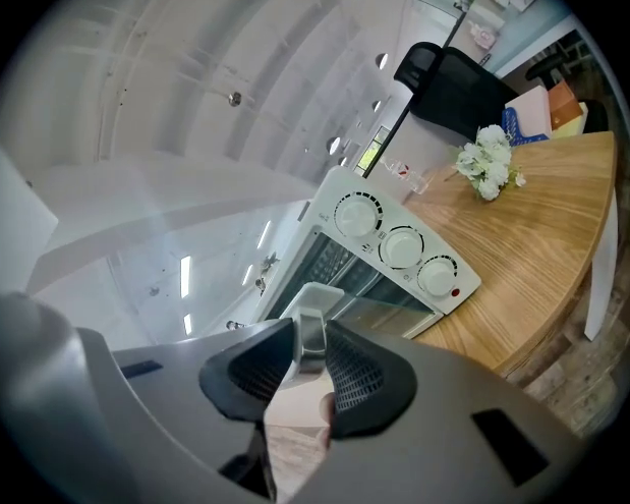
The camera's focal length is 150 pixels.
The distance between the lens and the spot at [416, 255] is 0.150 m.
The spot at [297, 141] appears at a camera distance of 3.988 m.
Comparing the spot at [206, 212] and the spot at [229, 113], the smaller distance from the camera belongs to the spot at [206, 212].
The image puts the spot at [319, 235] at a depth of 0.192 m.
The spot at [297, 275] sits 0.231 m from the camera.
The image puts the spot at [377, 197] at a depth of 0.147 m.
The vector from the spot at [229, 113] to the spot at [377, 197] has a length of 3.441 m.
